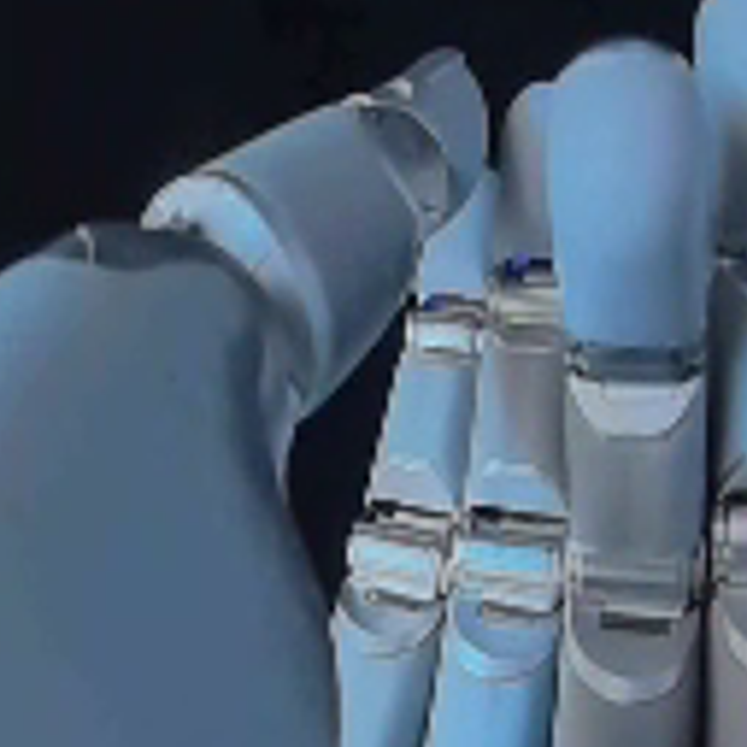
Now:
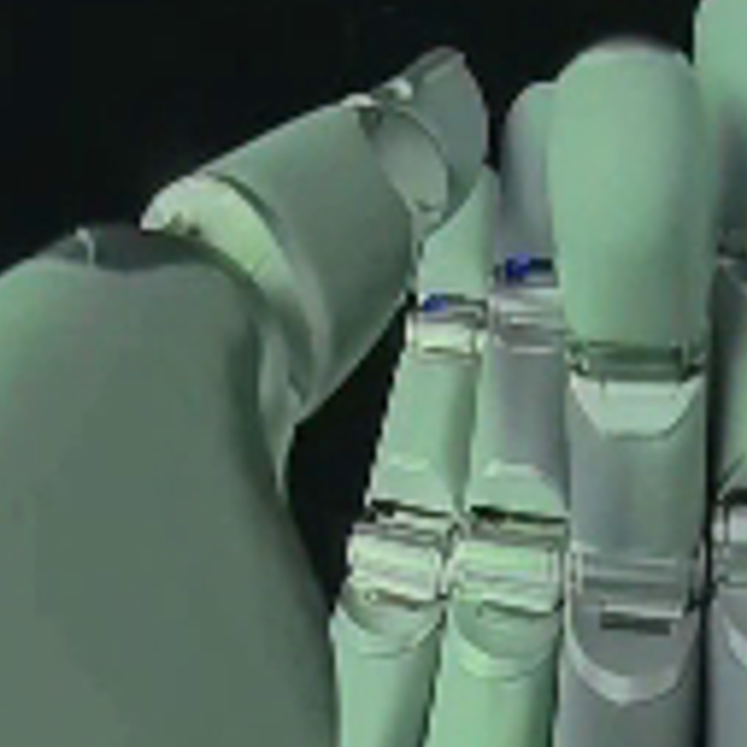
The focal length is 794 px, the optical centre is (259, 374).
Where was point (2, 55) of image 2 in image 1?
[31, 10]
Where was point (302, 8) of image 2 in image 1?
out of view
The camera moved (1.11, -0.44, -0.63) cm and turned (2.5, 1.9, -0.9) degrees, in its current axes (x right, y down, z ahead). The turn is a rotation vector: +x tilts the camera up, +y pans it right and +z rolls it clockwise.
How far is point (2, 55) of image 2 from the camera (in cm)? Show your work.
Same point in image 1: (31, 10)
Lens distortion: too large to triangulate
Depth: about 74.9 cm
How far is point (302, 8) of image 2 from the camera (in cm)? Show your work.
Same point in image 1: out of view, so can't triangulate
Depth: about 67.3 cm
